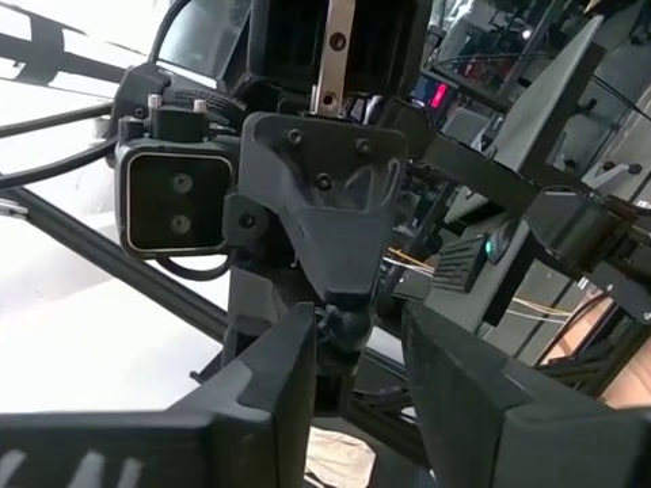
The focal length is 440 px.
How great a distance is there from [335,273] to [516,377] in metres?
0.068

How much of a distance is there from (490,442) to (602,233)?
0.513 metres

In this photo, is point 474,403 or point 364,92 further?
point 364,92

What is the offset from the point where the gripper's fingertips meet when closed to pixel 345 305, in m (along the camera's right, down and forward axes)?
(-0.005, -0.002, 0.013)

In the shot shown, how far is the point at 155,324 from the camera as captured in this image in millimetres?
3309

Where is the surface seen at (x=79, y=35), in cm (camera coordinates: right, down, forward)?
(-65.0, -54.9, 114.8)

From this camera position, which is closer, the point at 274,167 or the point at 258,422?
the point at 258,422

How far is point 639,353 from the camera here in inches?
19.97

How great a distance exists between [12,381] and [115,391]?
66.3cm

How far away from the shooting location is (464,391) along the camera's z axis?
69mm

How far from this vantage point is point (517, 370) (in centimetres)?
6.9

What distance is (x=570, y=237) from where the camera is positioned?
49.3cm

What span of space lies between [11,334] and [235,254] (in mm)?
3583

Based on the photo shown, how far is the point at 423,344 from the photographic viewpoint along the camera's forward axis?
0.086m

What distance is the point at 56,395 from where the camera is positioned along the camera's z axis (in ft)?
9.150

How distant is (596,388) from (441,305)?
71.6cm

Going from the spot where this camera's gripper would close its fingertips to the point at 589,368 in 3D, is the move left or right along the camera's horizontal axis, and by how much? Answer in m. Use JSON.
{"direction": "right", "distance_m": 0.312}

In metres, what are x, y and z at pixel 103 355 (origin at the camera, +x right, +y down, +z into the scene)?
(-1.546, 0.780, 3.037)

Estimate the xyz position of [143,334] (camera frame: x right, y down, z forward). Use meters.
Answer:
(-1.348, 0.666, 3.230)

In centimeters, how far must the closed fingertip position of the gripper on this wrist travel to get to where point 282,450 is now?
4.9

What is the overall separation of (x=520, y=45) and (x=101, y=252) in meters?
3.452

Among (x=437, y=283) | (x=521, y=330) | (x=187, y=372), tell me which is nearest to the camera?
(x=437, y=283)

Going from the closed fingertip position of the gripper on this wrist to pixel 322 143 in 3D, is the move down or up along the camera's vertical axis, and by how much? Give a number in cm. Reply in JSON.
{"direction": "up", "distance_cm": 5.6}

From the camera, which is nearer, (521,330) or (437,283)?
(437,283)

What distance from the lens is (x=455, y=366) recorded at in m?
0.072

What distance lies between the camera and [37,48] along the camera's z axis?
102.1cm

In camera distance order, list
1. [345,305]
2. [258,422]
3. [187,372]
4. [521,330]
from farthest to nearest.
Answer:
[187,372], [521,330], [345,305], [258,422]
